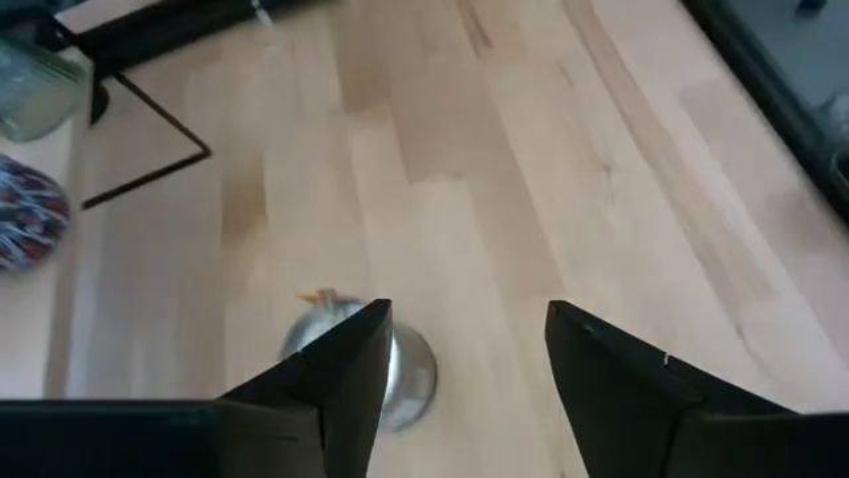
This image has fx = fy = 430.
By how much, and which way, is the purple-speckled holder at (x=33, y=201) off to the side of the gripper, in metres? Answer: 0.225 metres to the left
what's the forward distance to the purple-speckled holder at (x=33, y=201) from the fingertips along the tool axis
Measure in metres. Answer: 0.128 metres
